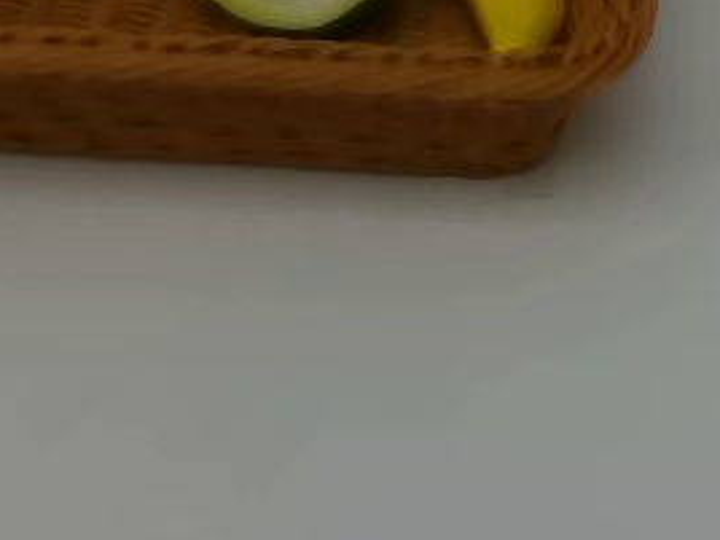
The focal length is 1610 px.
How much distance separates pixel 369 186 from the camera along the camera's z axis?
55.6 centimetres

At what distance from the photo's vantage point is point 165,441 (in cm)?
47.9

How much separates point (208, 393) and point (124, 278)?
58 mm

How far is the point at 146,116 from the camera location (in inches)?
21.09

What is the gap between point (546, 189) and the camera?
551 millimetres

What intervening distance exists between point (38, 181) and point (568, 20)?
0.190 meters

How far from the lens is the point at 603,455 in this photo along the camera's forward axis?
0.466m

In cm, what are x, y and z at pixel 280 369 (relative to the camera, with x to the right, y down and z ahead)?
(-2.4, 3.0, 49.7)

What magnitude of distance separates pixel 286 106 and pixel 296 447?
11.2 centimetres

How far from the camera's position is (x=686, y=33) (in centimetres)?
61.0

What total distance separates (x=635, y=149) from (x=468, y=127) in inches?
2.95

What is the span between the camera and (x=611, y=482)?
1.504 ft

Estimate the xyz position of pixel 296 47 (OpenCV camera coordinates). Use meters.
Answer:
(-0.019, -0.068, 0.502)

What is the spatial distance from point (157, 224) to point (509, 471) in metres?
0.156

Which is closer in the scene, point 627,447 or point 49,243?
point 627,447

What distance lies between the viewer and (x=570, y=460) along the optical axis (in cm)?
46.5

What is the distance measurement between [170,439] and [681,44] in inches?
10.03

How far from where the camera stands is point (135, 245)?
540 mm

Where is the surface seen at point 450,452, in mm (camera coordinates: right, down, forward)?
(26, 53, 470)
